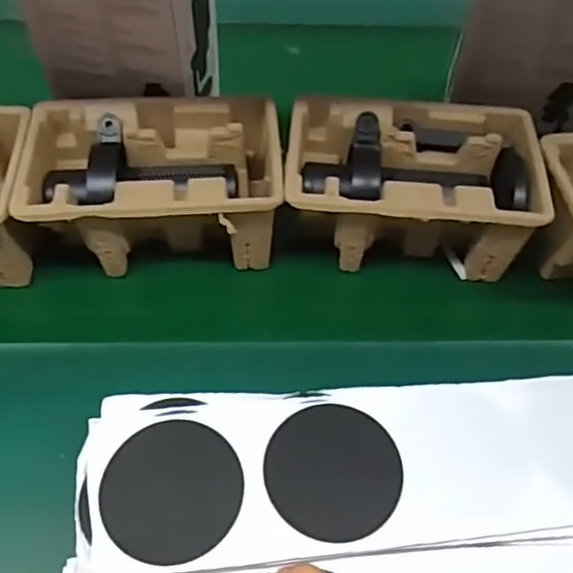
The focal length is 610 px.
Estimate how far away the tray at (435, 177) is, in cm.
57.9
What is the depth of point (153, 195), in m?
0.53
